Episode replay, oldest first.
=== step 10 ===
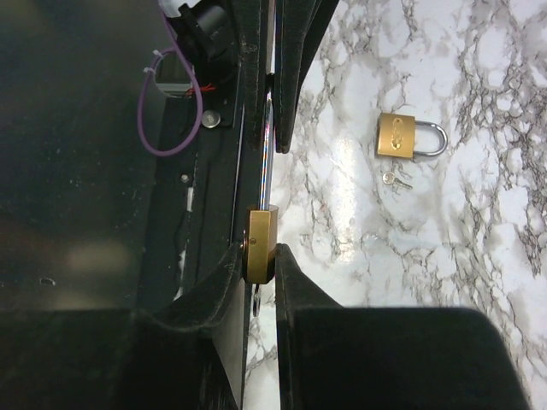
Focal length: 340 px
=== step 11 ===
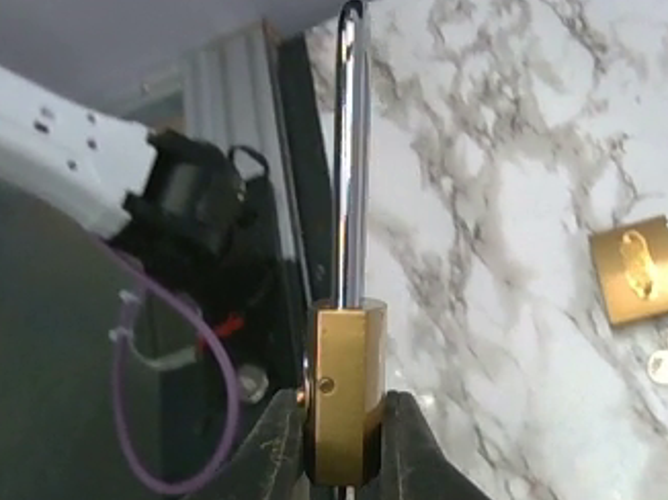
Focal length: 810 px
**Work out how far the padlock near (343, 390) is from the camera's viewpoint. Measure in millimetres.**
118 millimeters

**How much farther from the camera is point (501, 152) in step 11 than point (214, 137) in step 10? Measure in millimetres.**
83 millimeters

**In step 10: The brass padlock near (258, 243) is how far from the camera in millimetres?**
119 millimeters

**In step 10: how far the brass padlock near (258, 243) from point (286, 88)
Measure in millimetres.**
54 millimeters

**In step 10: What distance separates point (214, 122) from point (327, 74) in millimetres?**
195 millimeters

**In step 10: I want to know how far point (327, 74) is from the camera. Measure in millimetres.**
532 millimeters

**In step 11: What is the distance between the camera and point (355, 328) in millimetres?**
119 millimeters

